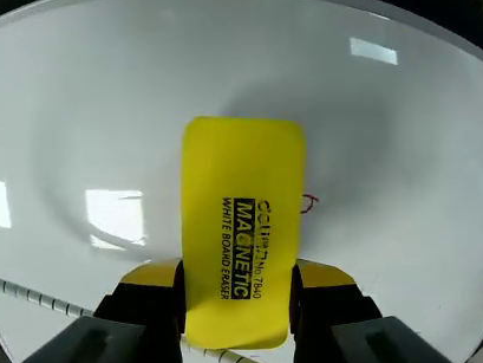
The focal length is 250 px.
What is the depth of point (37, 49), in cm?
14.2
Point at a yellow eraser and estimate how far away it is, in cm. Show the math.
Position in the image: (243, 166)
Edge pixels: (182, 232), (298, 232)
Span in the image = 298 - 182 = 116 px
Real span ~ 4.3 cm
Depth = focal length * real span / span in the image = 250 * 4.3 / 116 = 9.3 cm
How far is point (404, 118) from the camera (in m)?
0.16
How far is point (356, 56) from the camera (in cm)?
15.5
